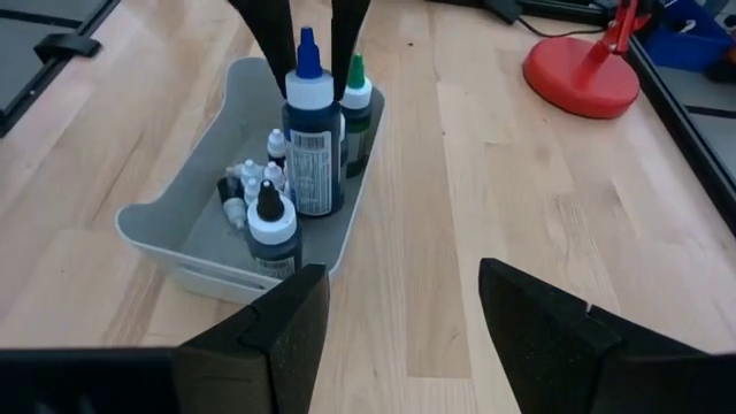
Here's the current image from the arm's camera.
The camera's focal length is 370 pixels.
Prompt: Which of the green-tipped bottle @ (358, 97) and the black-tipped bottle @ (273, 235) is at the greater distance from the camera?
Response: the green-tipped bottle

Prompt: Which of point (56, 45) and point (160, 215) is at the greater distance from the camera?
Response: point (56, 45)

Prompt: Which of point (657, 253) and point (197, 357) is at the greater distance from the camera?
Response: point (657, 253)

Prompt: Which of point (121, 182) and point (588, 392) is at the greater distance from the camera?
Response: point (121, 182)

